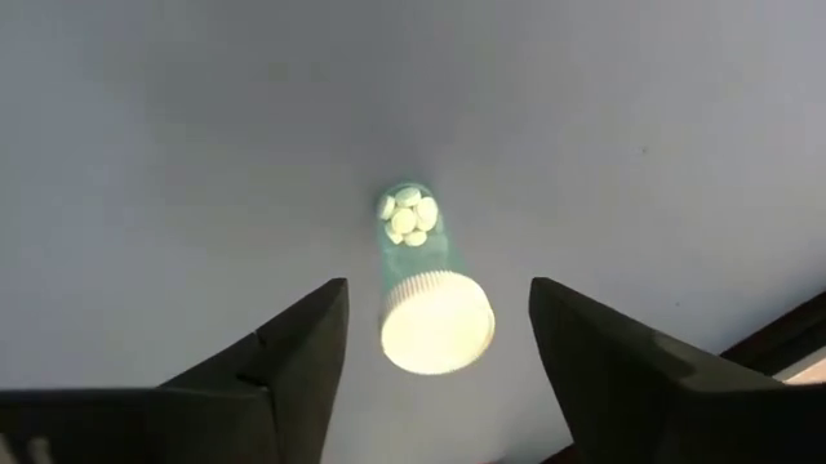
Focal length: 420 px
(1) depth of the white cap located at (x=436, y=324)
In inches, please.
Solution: Roughly 3.7 inches
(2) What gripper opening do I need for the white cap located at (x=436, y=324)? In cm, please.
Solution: Roughly 2.6 centimetres
